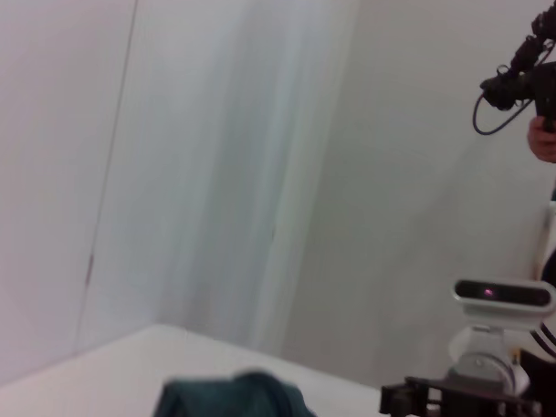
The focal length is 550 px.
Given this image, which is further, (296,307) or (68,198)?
(296,307)

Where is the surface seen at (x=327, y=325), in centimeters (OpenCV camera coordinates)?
(14.4, 34.2, 162.7)

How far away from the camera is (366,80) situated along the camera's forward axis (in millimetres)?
1581

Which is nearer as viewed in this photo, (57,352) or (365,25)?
(57,352)

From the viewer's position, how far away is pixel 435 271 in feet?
5.144

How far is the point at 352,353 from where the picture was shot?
161.3 cm

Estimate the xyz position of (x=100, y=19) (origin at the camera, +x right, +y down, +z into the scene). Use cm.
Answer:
(-19.8, -21.2, 62.6)

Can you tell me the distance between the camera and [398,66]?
1.566 metres

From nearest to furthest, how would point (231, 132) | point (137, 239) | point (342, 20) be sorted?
1. point (137, 239)
2. point (231, 132)
3. point (342, 20)

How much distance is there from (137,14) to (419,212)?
3.558 ft

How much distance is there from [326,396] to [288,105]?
67.2cm

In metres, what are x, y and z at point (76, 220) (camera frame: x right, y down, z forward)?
(-0.244, 0.014, 0.671)

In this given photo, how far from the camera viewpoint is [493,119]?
1.532 meters

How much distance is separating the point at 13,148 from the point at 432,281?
1.258m

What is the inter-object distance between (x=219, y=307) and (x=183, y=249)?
258 millimetres

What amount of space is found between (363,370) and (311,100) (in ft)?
2.563

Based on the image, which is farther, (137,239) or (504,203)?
(504,203)

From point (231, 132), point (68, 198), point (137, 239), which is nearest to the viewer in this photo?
point (68, 198)

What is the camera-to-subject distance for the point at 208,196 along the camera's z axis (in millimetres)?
977

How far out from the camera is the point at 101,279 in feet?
2.467

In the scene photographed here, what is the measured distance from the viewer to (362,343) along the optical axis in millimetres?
1606

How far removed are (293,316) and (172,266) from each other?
788mm

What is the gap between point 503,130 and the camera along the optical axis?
1.531 metres
